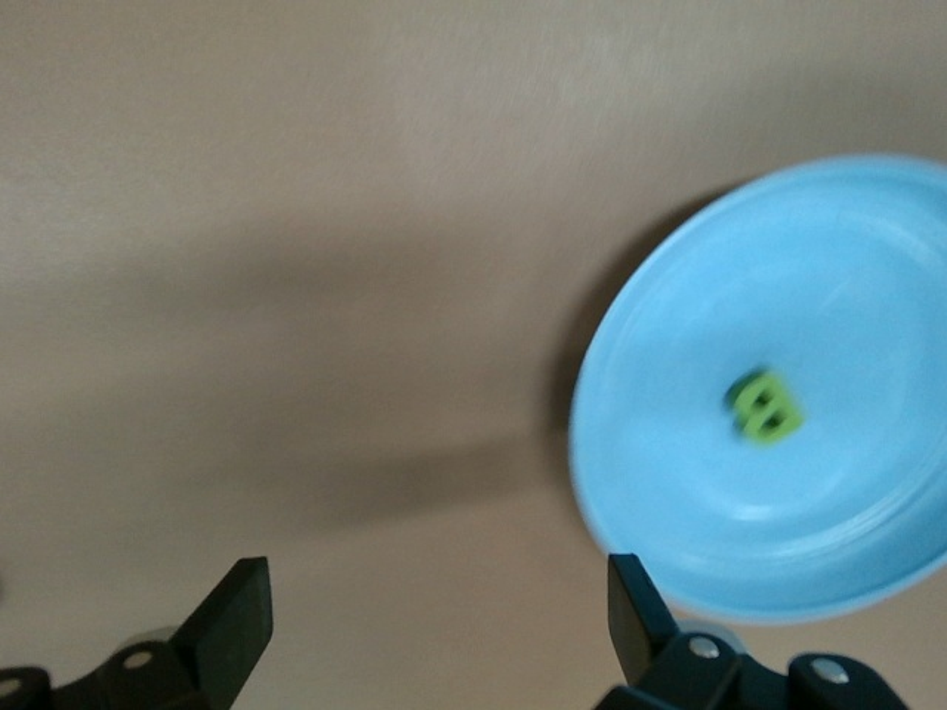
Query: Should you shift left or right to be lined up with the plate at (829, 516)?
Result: right
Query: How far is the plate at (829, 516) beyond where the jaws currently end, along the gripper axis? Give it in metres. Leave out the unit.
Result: 0.095
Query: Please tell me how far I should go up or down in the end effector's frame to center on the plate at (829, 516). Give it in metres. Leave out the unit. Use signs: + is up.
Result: -0.026
